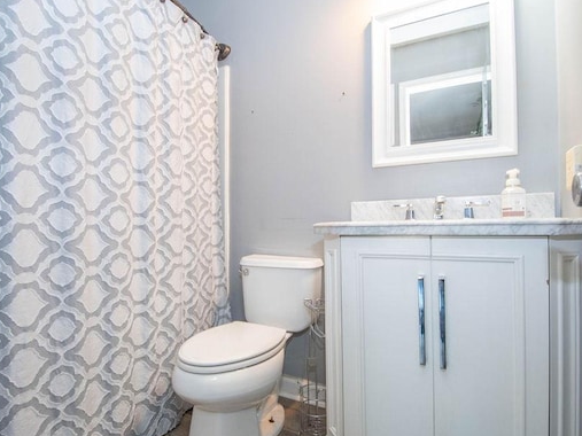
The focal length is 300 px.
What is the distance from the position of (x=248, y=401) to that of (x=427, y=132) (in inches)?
50.0

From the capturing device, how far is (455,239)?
0.88 m

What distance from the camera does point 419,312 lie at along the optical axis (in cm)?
90

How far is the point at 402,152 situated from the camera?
135 cm

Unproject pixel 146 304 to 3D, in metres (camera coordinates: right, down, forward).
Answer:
(-0.60, 0.36, 1.22)

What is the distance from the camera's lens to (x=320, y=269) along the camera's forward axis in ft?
4.72

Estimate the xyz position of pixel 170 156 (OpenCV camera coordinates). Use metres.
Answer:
(-0.56, -0.28, 1.35)

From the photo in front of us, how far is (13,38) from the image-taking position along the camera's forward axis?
2.73ft

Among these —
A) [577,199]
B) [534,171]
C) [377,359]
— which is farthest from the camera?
[534,171]

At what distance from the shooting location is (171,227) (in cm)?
135

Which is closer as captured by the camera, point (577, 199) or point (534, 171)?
point (577, 199)

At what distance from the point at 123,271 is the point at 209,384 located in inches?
21.0

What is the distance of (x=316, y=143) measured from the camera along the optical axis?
4.99 feet

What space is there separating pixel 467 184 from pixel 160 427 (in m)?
1.63

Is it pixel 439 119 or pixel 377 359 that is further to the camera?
pixel 439 119

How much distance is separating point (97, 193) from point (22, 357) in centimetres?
55

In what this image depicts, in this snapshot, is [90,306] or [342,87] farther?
[342,87]

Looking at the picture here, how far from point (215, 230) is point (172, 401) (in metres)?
0.82

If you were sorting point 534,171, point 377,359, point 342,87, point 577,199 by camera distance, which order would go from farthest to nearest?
1. point 342,87
2. point 534,171
3. point 377,359
4. point 577,199

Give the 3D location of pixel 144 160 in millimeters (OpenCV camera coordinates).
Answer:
(-616, -243, 1217)

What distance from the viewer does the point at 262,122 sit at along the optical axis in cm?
165

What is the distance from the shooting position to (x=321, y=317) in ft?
4.81

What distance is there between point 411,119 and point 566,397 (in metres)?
1.05
